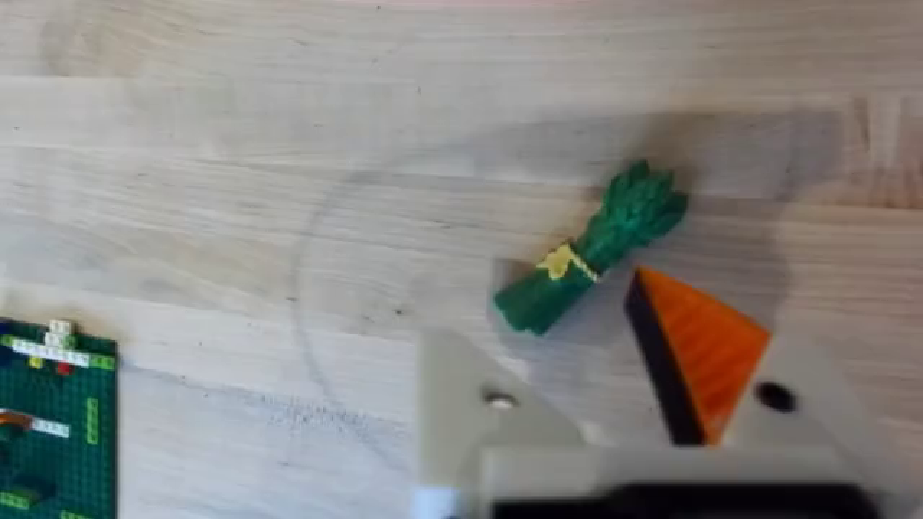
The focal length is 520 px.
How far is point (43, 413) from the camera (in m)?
0.362
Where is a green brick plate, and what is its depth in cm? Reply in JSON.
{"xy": [51, 420], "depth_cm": 36.0}
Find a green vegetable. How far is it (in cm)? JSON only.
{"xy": [592, 250], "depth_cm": 23.7}
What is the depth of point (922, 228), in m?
0.220
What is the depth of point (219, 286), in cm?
32.0
